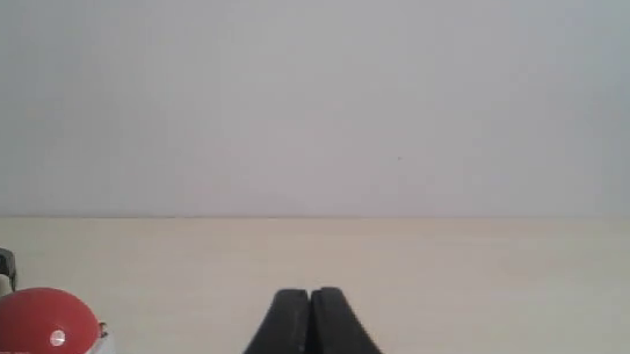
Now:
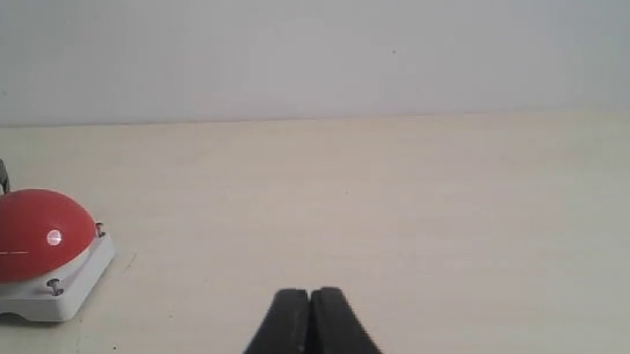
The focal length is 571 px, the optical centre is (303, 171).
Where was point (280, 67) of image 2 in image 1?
[287, 169]
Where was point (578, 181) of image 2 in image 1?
[581, 295]
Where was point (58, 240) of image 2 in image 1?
[61, 341]
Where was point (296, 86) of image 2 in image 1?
[302, 187]
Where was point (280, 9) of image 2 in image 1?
[290, 115]
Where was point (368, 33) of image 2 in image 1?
[373, 139]
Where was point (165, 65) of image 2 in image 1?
[177, 163]
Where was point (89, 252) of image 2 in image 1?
[91, 353]
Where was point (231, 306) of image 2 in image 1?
out of view
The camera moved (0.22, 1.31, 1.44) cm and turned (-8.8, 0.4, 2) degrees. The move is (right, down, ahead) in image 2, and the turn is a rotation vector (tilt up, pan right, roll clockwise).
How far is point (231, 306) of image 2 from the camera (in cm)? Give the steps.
Same point in image 1: out of view, so can't triangulate
Depth ≈ 40.4 cm
